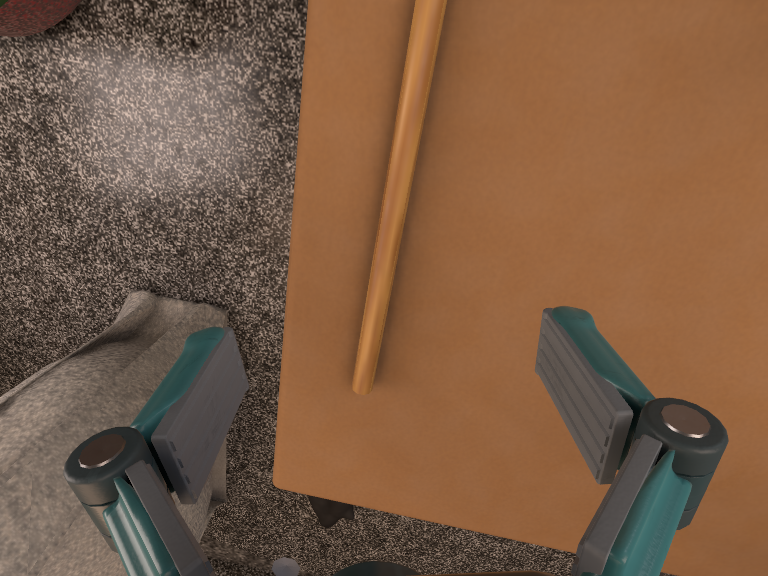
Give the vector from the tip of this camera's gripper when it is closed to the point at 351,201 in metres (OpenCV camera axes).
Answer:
(-0.030, -0.096, 0.238)

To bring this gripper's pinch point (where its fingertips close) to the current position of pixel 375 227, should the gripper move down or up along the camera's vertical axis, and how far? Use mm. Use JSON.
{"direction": "up", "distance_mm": 74}

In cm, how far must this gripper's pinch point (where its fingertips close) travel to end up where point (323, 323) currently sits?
30.0

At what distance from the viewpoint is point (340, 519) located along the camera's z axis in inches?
67.20

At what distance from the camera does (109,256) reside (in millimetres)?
1327

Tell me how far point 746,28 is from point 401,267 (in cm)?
30.4

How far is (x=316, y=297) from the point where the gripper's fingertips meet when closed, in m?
0.289

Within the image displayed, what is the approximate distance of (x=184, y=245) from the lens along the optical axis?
4.202 feet

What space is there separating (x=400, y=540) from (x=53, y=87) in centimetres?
193.9

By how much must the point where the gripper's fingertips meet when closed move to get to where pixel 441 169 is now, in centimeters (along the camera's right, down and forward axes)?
(4.7, -11.9, 21.8)

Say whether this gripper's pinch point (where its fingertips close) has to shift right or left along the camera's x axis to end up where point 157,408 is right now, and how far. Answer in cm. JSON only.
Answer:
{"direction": "left", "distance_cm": 5.5}

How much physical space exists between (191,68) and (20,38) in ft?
1.516

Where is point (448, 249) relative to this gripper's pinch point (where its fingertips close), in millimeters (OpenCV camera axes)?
(57, -54, 246)

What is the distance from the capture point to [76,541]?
0.823 meters

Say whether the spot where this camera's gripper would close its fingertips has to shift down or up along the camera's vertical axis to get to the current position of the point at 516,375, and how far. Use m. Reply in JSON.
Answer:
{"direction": "down", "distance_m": 0.070}

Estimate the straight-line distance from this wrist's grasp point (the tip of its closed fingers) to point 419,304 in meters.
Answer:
0.273

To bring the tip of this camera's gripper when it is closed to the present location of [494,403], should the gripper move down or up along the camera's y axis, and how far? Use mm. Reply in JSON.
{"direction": "down", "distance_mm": 103}

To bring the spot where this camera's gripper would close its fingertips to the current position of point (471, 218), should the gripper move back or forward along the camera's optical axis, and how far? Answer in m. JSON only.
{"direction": "forward", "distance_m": 0.232}

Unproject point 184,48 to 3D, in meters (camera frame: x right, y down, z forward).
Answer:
(-0.503, -0.604, 1.056)

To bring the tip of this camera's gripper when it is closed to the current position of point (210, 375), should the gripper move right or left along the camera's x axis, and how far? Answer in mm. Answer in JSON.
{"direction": "left", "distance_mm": 48}
